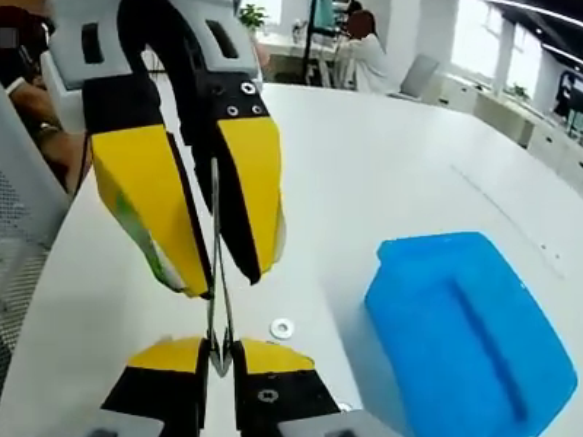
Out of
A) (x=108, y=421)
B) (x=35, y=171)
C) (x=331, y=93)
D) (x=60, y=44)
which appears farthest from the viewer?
(x=331, y=93)

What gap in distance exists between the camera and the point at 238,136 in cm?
9.0

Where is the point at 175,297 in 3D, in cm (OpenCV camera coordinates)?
(-7.8, 5.6, 19.8)

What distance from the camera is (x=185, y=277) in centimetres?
7.5

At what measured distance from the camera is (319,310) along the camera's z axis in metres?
0.215

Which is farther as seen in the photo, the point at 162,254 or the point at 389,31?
the point at 389,31

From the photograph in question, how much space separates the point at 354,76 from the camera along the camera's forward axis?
2.119 metres

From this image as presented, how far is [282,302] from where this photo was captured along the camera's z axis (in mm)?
216

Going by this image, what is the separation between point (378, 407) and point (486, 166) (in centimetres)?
57.6

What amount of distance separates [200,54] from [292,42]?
7.924ft

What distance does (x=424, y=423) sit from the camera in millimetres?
140

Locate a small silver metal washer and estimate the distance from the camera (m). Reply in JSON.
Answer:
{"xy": [282, 325], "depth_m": 0.199}

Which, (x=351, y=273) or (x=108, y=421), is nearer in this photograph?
(x=108, y=421)

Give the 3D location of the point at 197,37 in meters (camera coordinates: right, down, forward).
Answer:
(-0.032, -0.068, 0.097)

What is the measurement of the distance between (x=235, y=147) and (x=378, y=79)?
7.459ft

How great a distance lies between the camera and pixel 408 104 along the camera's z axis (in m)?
0.882

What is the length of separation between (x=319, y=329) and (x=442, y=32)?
184.70 inches

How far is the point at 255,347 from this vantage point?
100 millimetres
